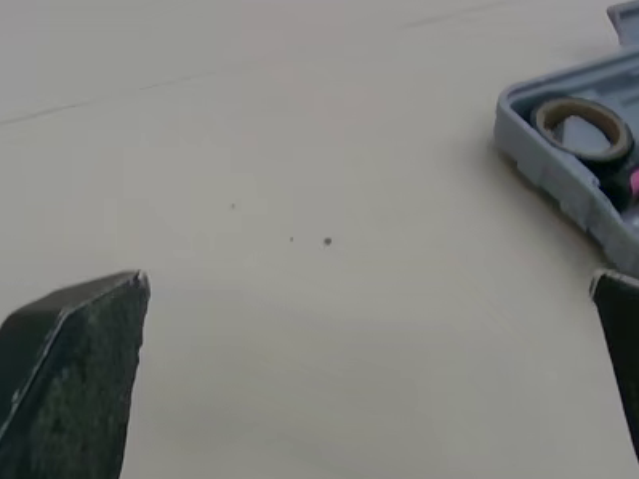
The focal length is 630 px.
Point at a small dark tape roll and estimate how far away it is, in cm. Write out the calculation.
Pixel: (559, 109)
Opposite edges: (540, 105), (628, 152)
Span in the image = √((628 - 540)² + (152 - 105)²) = 100 px
True span ≈ 4.2 cm
Depth = focal length · true span / span in the image = 630 · 4.2 / 100 = 26.5 cm
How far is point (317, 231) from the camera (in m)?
0.247
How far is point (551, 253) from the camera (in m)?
0.243
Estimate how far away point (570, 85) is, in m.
0.283
